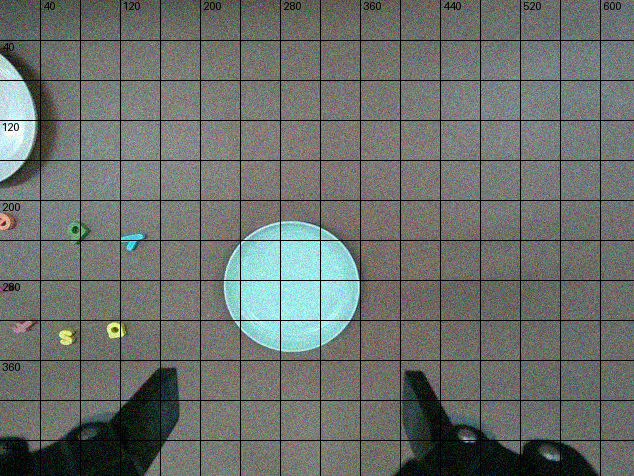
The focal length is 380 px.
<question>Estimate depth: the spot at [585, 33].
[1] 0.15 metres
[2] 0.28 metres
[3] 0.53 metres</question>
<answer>[3] 0.53 metres</answer>
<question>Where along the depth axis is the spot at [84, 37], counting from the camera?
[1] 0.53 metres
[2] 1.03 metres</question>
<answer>[1] 0.53 metres</answer>
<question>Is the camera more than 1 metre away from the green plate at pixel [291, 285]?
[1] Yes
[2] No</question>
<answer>[2] No</answer>
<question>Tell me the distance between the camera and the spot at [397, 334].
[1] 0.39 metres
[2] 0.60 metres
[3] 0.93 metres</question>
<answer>[2] 0.60 metres</answer>
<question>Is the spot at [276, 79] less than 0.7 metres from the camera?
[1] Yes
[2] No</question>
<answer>[1] Yes</answer>
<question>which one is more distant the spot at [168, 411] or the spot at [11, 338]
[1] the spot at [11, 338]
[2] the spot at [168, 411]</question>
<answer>[1] the spot at [11, 338]</answer>
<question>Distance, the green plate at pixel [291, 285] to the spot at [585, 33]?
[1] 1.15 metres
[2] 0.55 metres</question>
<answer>[2] 0.55 metres</answer>
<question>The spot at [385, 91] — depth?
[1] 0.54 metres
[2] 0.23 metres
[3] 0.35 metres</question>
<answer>[1] 0.54 metres</answer>
